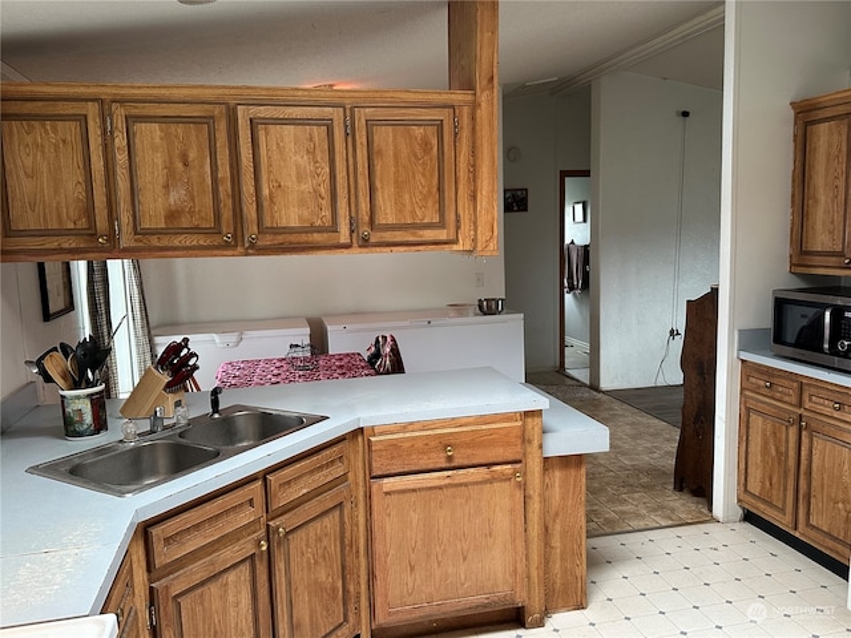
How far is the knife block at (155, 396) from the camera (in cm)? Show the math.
Edges: (158, 370), (124, 418)
Real size parallel to the image plane: about 19.4 cm
Apparent size = sqrt((158 - 124)^2 + (418 - 370)^2) = 59 px
Focal length: about 670 px
Depth = focal length * real size / apparent size = 670 * 19.4 / 59 = 220.3 cm
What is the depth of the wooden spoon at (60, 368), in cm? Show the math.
Edges: (48, 354), (73, 388)
Real size parallel to the image plane: about 13.9 cm
Apparent size = sqrt((73 - 48)^2 + (388 - 354)^2) = 42 px
Depth = focal length * real size / apparent size = 670 * 13.9 / 42 = 221.7 cm
